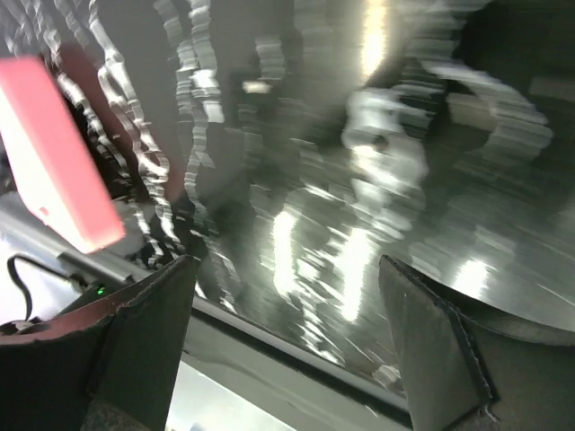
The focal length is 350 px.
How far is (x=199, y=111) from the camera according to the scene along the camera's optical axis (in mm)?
192

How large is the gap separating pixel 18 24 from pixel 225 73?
0.550ft

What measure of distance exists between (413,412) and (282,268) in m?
0.137

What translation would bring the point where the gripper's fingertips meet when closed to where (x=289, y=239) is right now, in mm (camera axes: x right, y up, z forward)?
(1, 7, 67)

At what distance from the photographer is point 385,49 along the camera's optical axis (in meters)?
0.128

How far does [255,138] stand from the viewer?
183 millimetres

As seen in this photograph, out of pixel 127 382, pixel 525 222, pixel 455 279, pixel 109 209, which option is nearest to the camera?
pixel 127 382

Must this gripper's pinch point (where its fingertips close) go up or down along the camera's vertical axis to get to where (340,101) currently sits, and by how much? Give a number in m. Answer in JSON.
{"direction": "up", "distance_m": 0.069}

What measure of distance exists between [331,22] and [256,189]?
0.100 m

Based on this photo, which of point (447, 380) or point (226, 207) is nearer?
point (447, 380)

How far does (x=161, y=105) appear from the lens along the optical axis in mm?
205

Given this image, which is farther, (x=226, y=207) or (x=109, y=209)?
(x=109, y=209)

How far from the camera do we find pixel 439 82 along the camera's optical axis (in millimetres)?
125

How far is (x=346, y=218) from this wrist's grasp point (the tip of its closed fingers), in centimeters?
5.1

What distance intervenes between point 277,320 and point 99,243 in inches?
5.74

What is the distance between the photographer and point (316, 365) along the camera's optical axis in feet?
0.951

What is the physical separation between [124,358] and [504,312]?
95 mm

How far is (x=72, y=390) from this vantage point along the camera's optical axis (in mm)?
66

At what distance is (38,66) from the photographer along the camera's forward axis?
233 millimetres

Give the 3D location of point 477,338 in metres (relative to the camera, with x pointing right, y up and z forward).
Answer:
(0.039, -0.025, 0.072)

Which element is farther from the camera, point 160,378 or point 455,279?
point 455,279

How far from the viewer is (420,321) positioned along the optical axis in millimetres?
103

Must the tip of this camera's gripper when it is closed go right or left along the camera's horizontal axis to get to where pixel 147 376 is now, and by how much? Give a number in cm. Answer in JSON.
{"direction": "left", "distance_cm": 3.9}

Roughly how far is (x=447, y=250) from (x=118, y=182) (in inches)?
9.66

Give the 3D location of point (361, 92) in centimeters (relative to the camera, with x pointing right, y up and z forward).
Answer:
(2.9, 5.1, 14.2)

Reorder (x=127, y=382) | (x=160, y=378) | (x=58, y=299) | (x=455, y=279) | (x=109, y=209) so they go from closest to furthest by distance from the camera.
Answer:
(x=127, y=382) → (x=160, y=378) → (x=455, y=279) → (x=109, y=209) → (x=58, y=299)

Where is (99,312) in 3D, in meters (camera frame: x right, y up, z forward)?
(-0.049, -0.023, 0.088)
